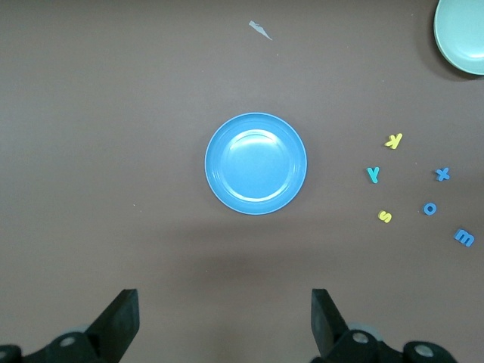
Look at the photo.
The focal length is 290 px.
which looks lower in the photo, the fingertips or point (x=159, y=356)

point (x=159, y=356)

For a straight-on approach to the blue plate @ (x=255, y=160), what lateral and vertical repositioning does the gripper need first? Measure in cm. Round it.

3 centimetres to the right and 7 centimetres up

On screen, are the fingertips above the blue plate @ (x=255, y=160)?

no

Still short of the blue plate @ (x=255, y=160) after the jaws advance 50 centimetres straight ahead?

no

